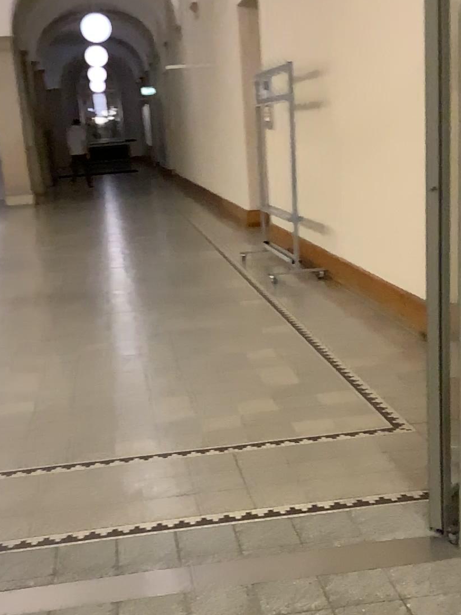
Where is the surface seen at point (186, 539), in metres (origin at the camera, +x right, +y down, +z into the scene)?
(-0.15, 0.78, 2.94)

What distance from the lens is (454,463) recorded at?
2651mm

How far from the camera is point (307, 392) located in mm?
4401

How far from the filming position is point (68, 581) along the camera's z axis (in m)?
2.70

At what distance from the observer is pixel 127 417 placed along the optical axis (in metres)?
4.23

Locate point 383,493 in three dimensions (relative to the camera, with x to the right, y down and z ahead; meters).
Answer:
(0.55, 0.67, 3.19)

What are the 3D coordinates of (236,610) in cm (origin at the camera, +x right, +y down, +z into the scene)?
(2, 86, 248)

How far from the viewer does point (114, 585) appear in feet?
8.71

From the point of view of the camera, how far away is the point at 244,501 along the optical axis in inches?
126

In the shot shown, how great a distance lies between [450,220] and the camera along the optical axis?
8.24 feet

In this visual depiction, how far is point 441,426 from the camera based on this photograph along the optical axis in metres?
2.65

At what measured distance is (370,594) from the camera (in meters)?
2.52
